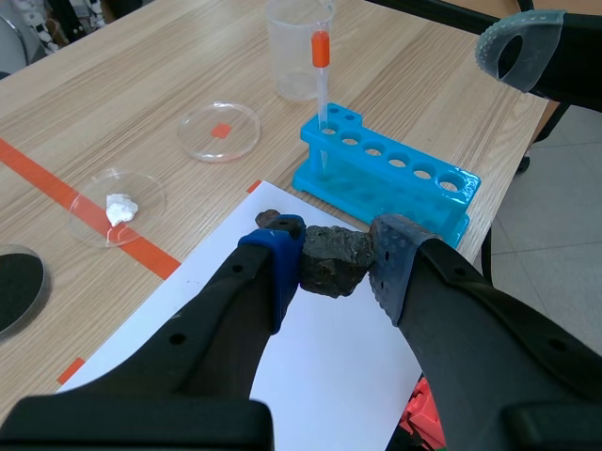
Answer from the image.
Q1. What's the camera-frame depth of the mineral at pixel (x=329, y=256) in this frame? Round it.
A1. 13 centimetres

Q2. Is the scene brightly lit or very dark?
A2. Brightly lit.

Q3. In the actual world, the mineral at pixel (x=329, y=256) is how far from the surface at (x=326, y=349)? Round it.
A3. 17 centimetres

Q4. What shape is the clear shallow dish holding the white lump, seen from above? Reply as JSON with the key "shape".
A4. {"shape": "round"}

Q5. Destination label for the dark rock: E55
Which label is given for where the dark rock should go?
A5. The dark rock should go to E55.

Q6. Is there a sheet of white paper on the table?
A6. Yes, there is.

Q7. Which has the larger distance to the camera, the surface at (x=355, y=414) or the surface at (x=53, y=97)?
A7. the surface at (x=53, y=97)

